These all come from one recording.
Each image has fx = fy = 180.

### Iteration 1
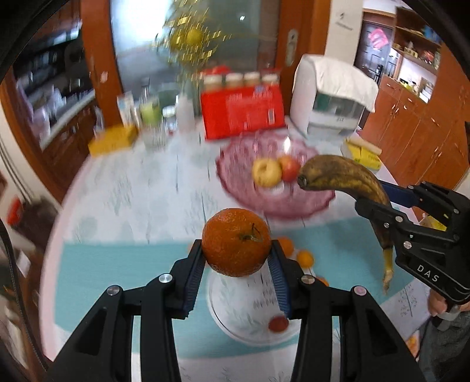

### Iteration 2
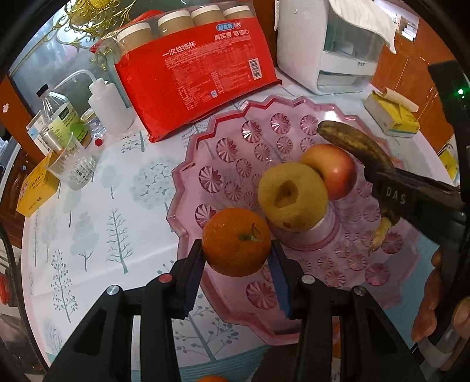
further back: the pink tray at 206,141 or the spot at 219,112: spot at 219,112
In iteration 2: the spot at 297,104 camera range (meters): 0.207
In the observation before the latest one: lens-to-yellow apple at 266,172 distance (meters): 0.384
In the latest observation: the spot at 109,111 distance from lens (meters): 0.251
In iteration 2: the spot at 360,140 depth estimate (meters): 0.146
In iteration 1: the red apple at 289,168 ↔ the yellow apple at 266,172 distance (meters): 0.061
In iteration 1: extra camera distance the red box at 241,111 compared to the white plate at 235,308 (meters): 0.226
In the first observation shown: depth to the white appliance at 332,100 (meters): 0.459
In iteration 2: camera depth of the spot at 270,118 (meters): 0.216
